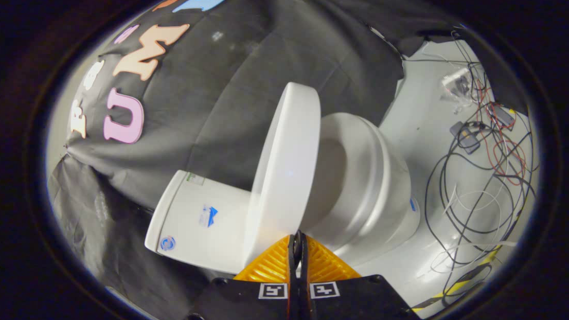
The z-distance from the camera to the tank located at (x=195, y=221) is 15.5 inches.
The distance from the camera to point (x=416, y=118) comes out to 18.4 inches.
Measured from the camera, point (x=220, y=123) is 24.9 inches away.
